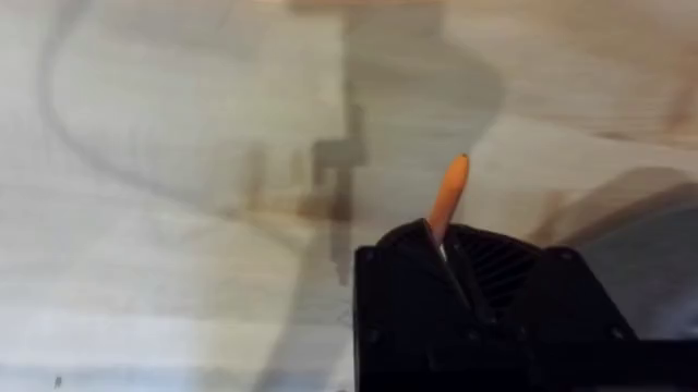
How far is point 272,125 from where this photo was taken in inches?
9.84

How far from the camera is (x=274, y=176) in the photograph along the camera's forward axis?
0.264 metres

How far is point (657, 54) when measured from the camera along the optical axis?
265mm

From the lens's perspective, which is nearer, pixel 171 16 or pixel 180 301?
pixel 171 16

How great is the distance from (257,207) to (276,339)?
0.381 feet

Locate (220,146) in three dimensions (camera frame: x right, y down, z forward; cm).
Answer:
(-7.9, -3.4, 25.1)

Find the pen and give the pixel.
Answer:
(448, 196)

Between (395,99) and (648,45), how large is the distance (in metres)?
0.172

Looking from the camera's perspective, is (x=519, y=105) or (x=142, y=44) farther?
(x=519, y=105)

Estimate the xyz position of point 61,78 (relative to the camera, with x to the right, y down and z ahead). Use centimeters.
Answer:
(-15.9, -6.8, 22.2)

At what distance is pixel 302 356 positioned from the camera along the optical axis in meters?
0.328

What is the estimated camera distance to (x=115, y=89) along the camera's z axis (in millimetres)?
229

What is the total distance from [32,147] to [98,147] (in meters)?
0.037

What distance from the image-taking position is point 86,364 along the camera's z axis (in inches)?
11.81

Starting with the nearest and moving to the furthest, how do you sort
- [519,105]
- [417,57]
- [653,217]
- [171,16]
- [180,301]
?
1. [171,16]
2. [417,57]
3. [519,105]
4. [180,301]
5. [653,217]

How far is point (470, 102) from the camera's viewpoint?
0.262 metres

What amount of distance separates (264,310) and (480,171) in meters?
0.192

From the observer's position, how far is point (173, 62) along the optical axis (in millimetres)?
227
